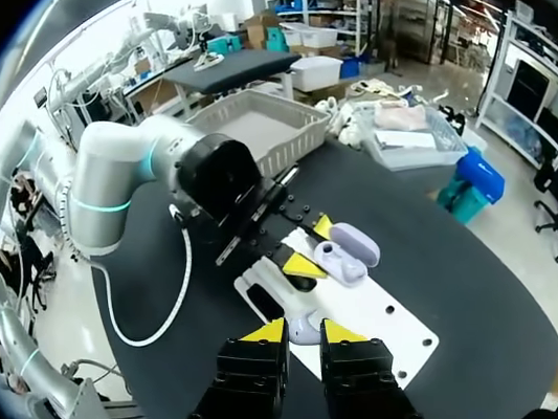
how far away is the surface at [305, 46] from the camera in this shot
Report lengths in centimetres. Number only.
216.4
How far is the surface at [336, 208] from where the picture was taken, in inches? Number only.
15.7
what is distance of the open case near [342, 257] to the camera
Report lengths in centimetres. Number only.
17.3
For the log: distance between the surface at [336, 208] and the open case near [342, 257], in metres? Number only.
0.235
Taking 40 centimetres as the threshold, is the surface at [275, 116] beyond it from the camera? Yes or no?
Yes
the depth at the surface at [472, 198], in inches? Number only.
34.7
